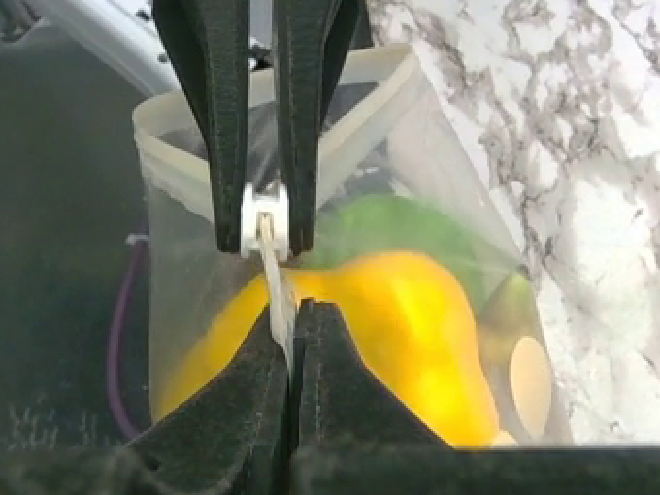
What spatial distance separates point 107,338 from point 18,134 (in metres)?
0.226

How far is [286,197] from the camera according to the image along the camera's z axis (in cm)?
15.3

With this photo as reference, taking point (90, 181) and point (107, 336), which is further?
point (90, 181)

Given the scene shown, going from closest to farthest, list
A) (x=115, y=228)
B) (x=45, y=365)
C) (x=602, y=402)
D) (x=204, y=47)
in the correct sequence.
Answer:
1. (x=204, y=47)
2. (x=602, y=402)
3. (x=45, y=365)
4. (x=115, y=228)

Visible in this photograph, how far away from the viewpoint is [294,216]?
0.507 ft

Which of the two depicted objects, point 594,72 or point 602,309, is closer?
point 602,309

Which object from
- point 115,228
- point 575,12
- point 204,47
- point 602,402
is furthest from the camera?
point 575,12

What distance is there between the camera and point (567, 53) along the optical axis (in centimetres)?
60.6

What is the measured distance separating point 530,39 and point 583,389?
29.8 centimetres

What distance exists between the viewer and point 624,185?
53.8 centimetres

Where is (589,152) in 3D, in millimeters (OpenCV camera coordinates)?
(191, -70, 556)

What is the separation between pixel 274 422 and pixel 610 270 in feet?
1.519

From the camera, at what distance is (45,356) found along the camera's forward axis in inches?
21.26

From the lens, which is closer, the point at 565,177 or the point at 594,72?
the point at 565,177

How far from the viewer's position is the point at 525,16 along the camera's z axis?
0.632 m

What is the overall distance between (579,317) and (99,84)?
1.459 ft

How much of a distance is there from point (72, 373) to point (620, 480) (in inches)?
21.17

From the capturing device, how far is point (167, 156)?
0.207 meters

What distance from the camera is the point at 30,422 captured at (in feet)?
1.694

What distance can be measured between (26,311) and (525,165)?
15.04 inches

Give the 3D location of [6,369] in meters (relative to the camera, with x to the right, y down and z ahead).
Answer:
(-0.227, 0.086, 0.539)

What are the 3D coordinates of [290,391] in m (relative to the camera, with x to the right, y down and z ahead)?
(-0.005, 0.019, 0.102)

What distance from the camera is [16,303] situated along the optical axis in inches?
22.26
